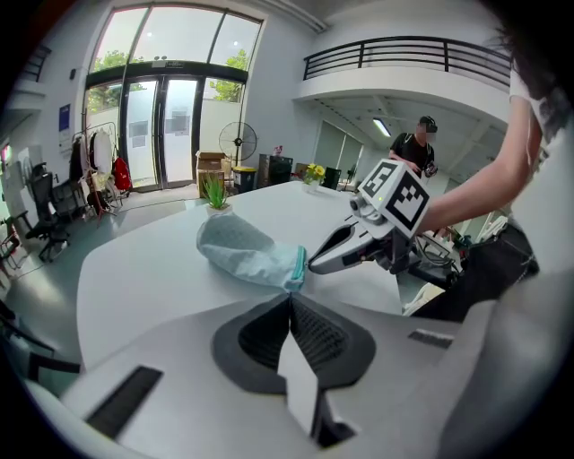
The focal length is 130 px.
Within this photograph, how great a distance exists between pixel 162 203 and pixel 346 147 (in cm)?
567.2

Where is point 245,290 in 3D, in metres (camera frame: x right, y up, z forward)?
(-0.064, -0.096, 0.188)

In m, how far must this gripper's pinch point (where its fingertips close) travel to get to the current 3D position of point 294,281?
0.086

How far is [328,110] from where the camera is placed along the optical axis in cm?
319.0

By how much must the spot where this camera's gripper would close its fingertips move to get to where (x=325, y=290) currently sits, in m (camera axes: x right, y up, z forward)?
(0.055, -0.055, 0.100)

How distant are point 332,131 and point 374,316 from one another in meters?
5.008

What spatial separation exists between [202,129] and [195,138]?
23.5cm

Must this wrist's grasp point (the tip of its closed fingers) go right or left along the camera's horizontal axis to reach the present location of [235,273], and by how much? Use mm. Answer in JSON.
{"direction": "left", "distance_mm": 87}

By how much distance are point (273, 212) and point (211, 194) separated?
8.21 inches

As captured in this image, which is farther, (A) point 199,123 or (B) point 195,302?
(A) point 199,123

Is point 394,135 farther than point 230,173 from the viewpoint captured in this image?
Yes

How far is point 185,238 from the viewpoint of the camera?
0.839 ft

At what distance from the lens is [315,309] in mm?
77

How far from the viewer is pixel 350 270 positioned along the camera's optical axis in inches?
10.32

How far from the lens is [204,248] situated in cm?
18.3

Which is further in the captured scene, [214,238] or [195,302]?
[214,238]

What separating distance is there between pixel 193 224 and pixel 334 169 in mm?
4394

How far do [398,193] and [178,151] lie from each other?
3.412 meters

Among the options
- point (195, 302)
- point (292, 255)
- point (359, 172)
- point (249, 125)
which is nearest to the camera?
point (195, 302)

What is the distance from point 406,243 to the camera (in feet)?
0.467

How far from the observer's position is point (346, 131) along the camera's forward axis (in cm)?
393.9

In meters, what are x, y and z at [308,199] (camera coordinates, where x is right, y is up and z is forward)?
(0.097, 0.130, 0.625)

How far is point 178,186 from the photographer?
241.1 cm

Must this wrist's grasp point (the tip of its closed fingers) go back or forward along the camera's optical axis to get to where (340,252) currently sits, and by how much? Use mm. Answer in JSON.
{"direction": "forward", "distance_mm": 66}

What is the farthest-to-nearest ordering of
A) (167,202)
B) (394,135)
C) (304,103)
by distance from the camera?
(394,135)
(304,103)
(167,202)

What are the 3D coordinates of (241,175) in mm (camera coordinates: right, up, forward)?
(-867, 977, 2382)

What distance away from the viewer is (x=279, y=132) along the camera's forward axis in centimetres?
280.3
